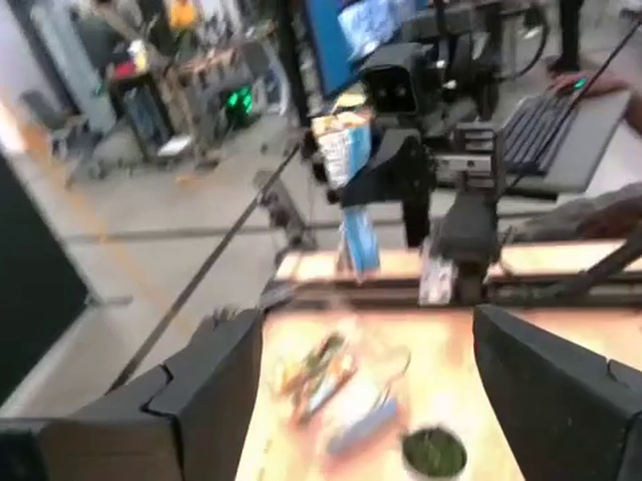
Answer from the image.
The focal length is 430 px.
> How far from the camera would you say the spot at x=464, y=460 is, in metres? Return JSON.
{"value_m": 0.42}
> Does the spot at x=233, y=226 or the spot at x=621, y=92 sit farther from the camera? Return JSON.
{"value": "spot at x=233, y=226"}
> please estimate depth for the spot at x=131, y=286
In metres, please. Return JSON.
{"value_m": 2.75}
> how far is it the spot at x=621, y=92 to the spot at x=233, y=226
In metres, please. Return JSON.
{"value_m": 2.47}
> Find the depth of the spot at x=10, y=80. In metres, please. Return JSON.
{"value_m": 4.48}
